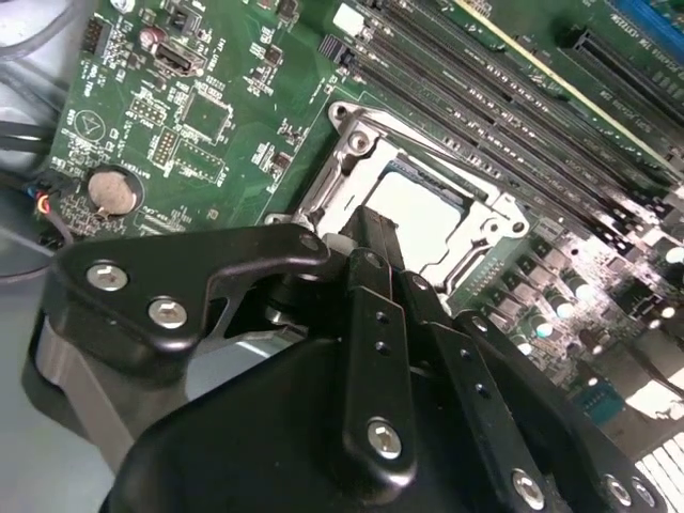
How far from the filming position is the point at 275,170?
7.23 inches

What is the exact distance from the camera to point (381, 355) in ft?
0.264

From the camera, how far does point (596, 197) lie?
0.602 feet

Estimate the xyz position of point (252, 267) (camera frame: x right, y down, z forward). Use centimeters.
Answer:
(-1.9, 0.3, 9.3)

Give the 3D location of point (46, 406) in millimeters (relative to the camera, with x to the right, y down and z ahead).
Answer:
(-54, 28, 77)

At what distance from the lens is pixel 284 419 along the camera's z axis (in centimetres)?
6.7

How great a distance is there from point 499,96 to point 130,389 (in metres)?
0.161

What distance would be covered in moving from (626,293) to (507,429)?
177 mm

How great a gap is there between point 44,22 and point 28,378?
163 millimetres

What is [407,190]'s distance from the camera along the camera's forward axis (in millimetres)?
179

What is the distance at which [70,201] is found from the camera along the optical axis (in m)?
0.192

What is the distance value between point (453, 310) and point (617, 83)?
119 millimetres

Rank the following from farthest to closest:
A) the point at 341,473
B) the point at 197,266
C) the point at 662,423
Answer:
1. the point at 662,423
2. the point at 197,266
3. the point at 341,473

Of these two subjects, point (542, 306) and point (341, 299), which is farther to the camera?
point (542, 306)

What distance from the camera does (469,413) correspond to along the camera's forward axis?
7.5cm

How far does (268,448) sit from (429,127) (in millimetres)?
146

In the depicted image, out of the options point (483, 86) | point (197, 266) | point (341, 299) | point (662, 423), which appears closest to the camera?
point (197, 266)

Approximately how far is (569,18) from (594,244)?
10.0 cm

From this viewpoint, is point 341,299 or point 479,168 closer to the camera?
point 341,299

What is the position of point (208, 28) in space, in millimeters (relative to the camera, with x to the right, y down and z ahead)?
(-50, -85, 158)

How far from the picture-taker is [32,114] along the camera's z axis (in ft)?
0.621

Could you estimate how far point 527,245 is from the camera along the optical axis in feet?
0.653

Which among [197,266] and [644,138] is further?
[644,138]
